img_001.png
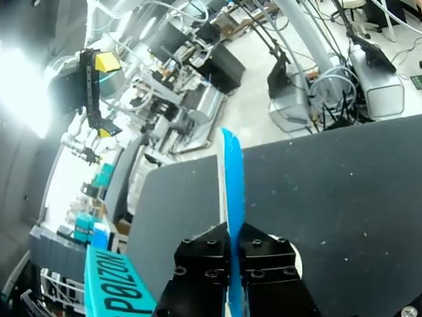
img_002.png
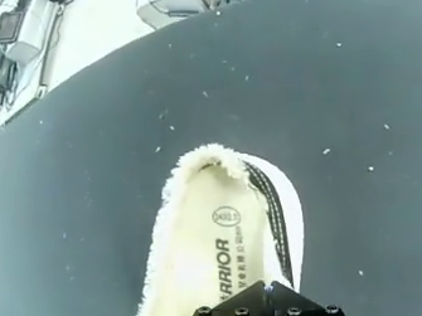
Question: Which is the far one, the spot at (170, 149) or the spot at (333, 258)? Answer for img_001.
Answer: The spot at (170, 149).

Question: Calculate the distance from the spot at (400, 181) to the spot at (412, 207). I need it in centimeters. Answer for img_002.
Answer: 1.9 cm.

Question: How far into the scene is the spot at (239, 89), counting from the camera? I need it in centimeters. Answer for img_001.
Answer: 201.4 cm.

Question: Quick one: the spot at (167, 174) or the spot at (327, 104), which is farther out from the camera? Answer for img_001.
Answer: The spot at (327, 104).

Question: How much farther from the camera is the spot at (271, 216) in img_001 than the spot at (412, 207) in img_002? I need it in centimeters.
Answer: 7.1 cm.

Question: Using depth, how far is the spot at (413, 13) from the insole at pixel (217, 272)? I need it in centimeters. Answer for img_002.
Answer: 23.4 cm.

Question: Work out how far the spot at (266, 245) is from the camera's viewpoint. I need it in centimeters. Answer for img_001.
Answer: 7.8 cm.

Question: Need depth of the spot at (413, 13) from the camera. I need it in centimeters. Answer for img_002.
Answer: 14.1 cm.

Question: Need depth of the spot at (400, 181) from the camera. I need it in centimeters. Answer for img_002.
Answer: 13.6 cm.

